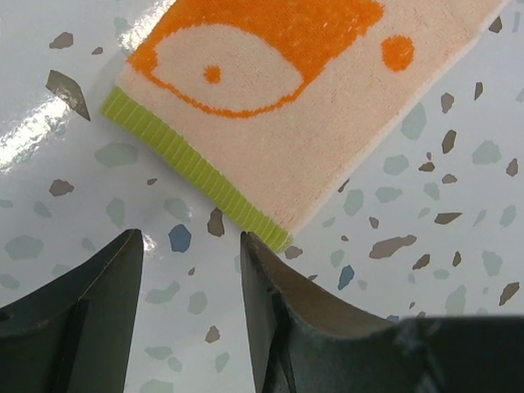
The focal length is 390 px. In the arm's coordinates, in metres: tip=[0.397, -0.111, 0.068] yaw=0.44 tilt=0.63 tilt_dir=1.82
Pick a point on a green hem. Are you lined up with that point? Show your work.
Green hem: pixel (119, 107)
Spot straight below the gripper: (179, 197)
Gap right in the picture ≈ -0.028 m
Gap up in the picture ≈ 0.045 m
Picture right, in the arm's axes = (cos(yaw), sin(yaw)) = (cos(0.44), sin(0.44)) = (0.905, 0.426)
Picture up, in the arm's axes = (-sin(yaw), cos(yaw)) = (-0.426, 0.905)
Move = gap right × picture right + gap up × picture up = -0.028 × (0.905, 0.426) + 0.045 × (-0.426, 0.905) = (-0.045, 0.029) m
New position = tip + move = (0.397, -0.111) + (-0.045, 0.029) = (0.352, -0.082) m
Distance to move = √((-0.045)² + 0.029²) = 0.054 m
Lined up (within 0.02 m)? 0.054 ≥ 0.02, so no
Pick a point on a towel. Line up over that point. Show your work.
Towel: pixel (302, 42)
Spot straight below the gripper: (179, 197)
Gap right in the picture ≈ 0.058 m
Gap up in the picture ≈ 0.077 m
Picture right, in the arm's axes = (cos(yaw), sin(yaw)) = (cos(0.44), sin(0.44)) = (0.905, 0.426)
Picture up, in the arm's axes = (-sin(yaw), cos(yaw)) = (-0.426, 0.905)
Move = gap right × picture right + gap up × picture up = 0.058 × (0.905, 0.426) + 0.077 × (-0.426, 0.905) = (0.020, 0.094) m
New position = tip + move = (0.397, -0.111) + (0.020, 0.094) = (0.417, -0.017) m
Distance to move = √(0.020² + 0.094²) = 0.096 m
Lined up before moving (within 0.02 m)? 0.096 ≥ 0.02, so no
